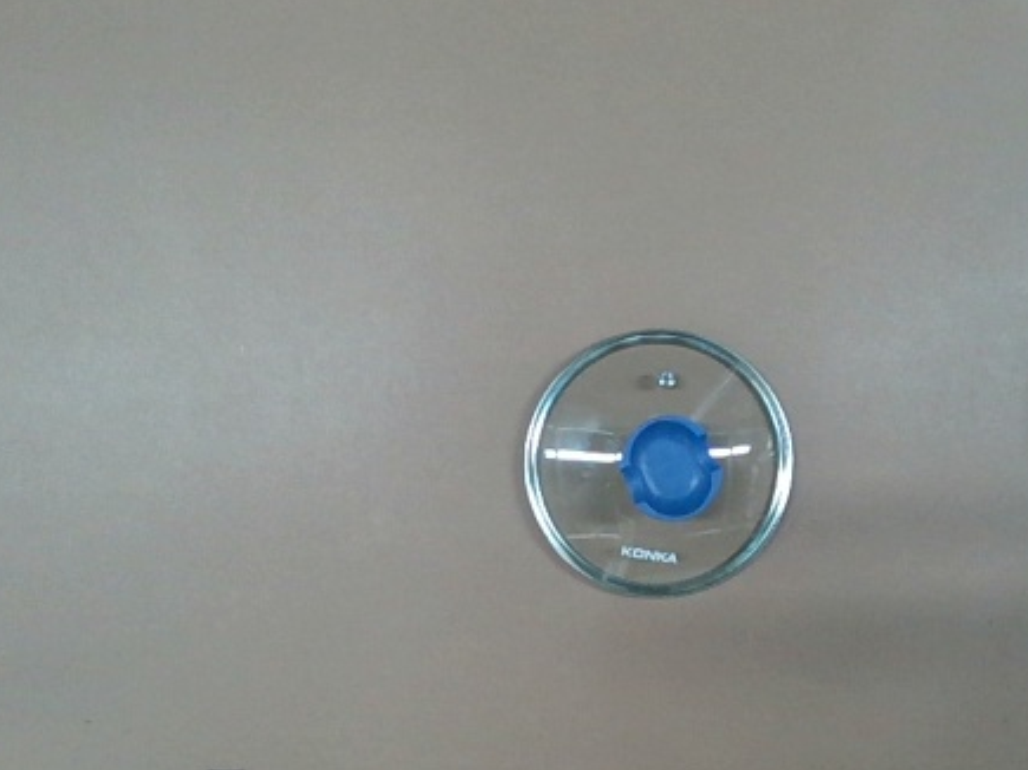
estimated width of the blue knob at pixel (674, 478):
52 mm
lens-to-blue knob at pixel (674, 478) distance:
545 mm
